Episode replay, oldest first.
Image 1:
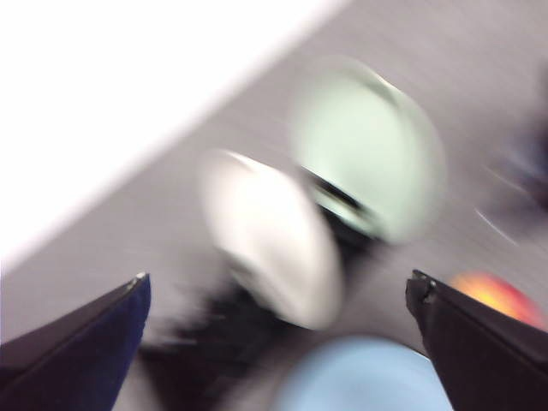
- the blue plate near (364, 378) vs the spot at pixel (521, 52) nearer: the blue plate near (364, 378)
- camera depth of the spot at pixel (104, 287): 622 mm
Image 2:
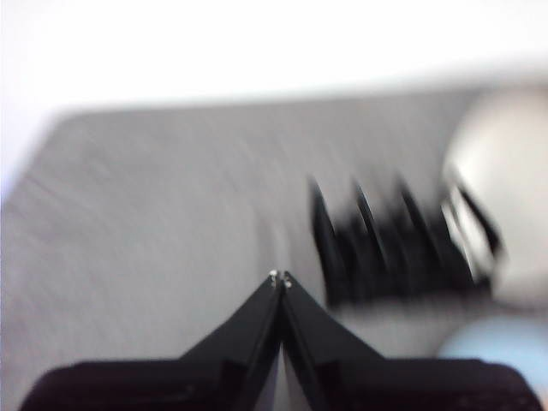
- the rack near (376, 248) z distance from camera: 457 mm
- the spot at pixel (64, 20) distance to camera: 687 mm
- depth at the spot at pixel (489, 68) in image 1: 630 mm
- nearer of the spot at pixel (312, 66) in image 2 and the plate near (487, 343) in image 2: the plate near (487, 343) in image 2
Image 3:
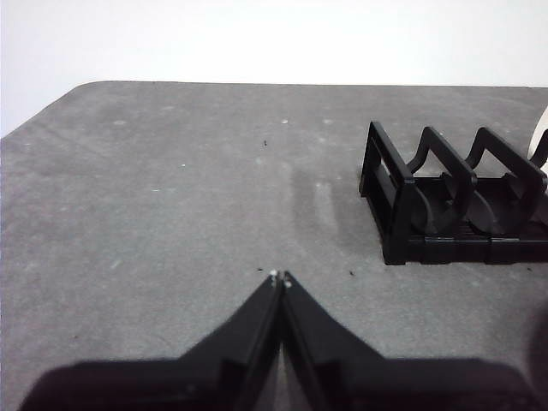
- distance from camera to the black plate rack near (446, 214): 316 mm
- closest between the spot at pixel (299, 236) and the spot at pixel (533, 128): the spot at pixel (299, 236)
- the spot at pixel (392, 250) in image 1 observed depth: 507 mm
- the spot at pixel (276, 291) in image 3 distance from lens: 112 mm
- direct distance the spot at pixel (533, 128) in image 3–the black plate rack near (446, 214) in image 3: 382 mm
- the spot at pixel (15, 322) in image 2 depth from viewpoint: 410 mm
